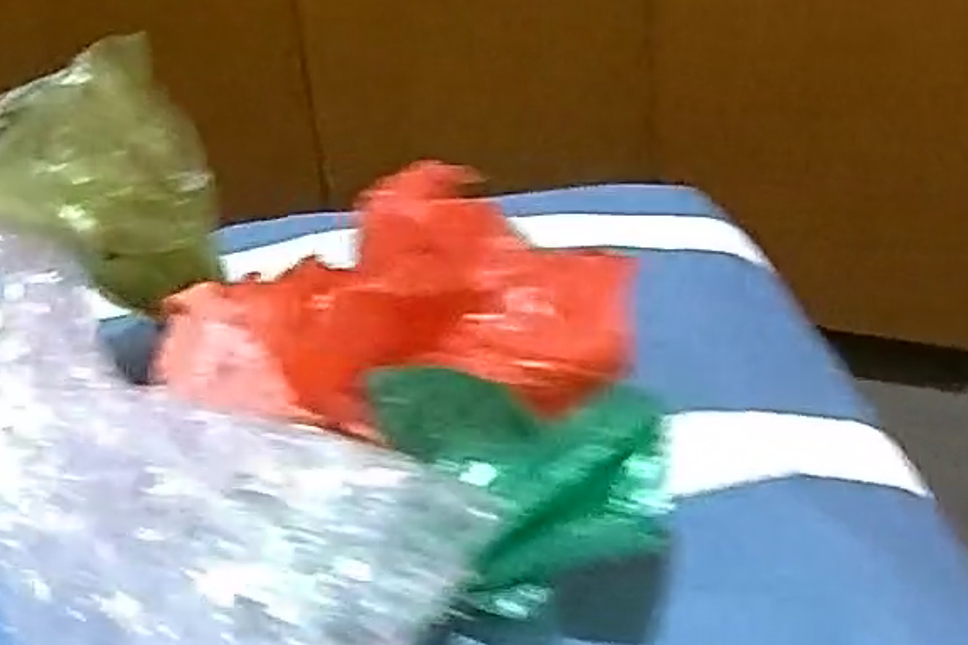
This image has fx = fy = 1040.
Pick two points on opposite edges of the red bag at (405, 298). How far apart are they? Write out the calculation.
Actual size ~ 11.6 cm
Endpoints: (166, 325), (631, 273)
Apparent size = sqrt((631 - 166)**2 + (325 - 273)**2) = 468 px
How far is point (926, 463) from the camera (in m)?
0.972
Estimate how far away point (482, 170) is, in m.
1.099
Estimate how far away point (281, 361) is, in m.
0.239
